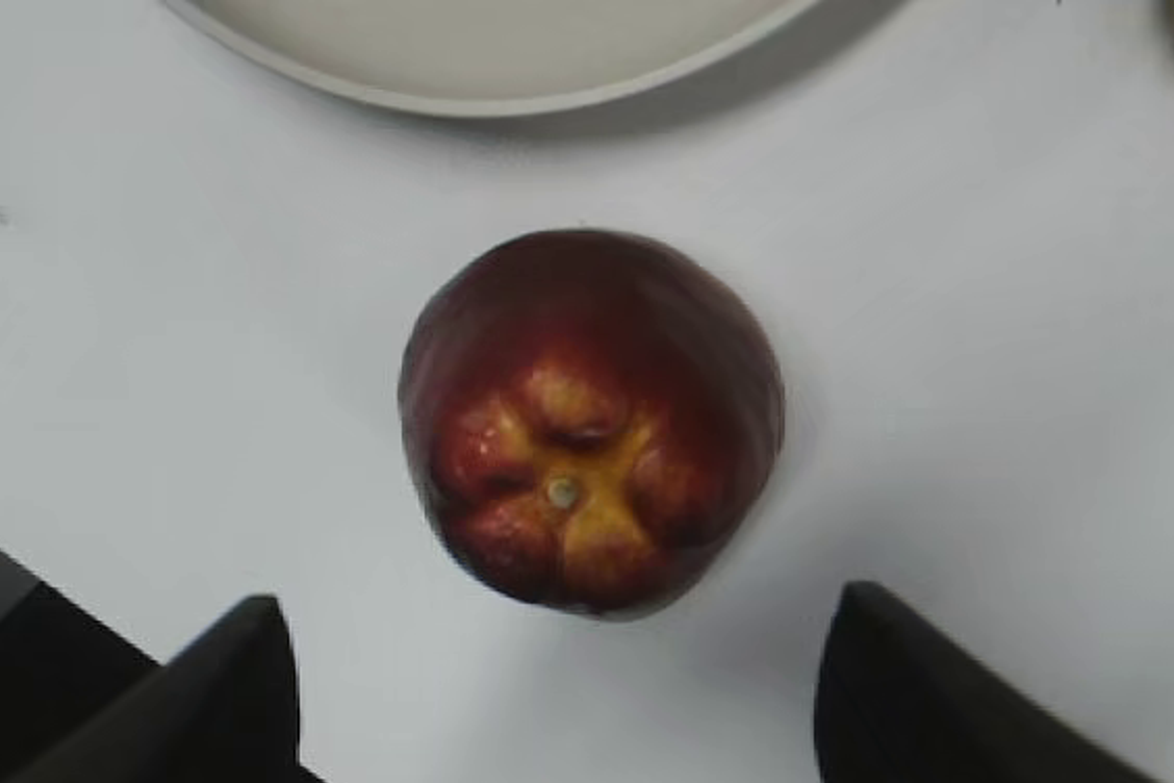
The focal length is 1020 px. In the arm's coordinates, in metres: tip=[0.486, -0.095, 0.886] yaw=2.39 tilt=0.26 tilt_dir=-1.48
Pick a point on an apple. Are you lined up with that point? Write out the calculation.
Apple: pixel (592, 386)
Going straight down, the gripper lands at: (600, 573)
Offset right in the image ≈ -0.003 m
Offset up in the image ≈ 0.028 m
Image right, in the arm's axes = (cos(yaw), sin(yaw)) = (cos(2.39), sin(2.39)) = (-0.731, 0.683)
Image up, in the arm's axes = (-sin(yaw), cos(yaw)) = (-0.683, -0.731)
Move = offset right * image right + offset up * image up = -0.003 * (-0.731, 0.683) + 0.028 * (-0.683, -0.731) = (-0.017, -0.023) m
Target = tip + move = (0.486, -0.095) + (-0.017, -0.023) = (0.469, -0.118) m
Distance to move = sqrt((-0.017)^2 + (-0.023)^2) = 0.029 m
Lined up (within 0.02 m)? 0.029 >= 0.02, so no
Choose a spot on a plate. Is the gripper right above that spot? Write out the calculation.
Plate: pixel (429, 57)
Going straight down, the gripper lands at: (600, 573)
Offset right in the image ≈ -0.044 m
Offset up in the image ≈ 0.081 m
Image right, in the arm's axes = (cos(yaw), sin(yaw)) = (cos(2.39), sin(2.39)) = (-0.731, 0.683)
Image up, in the arm's axes = (-sin(yaw), cos(yaw)) = (-0.683, -0.731)
Move = offset right * image right + offset up * image up = -0.044 * (-0.731, 0.683) + 0.081 * (-0.683, -0.731) = (-0.023, -0.089) m
Target = tip + move = (0.486, -0.095) + (-0.023, -0.089) = (0.463, -0.184) m
Distance to move = sqrt((-0.023)^2 + (-0.089)^2) = 0.092 m
Lined up (within 0.02 m)? 0.092 >= 0.02, so no
